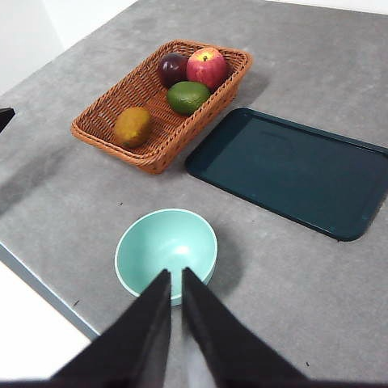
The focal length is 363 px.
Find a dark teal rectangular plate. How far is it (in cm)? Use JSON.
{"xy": [293, 170], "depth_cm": 51.3}
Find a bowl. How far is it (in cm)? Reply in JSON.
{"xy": [166, 250], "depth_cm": 46.5}
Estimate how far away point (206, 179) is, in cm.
53.7
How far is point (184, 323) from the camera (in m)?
0.11
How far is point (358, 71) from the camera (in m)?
0.62
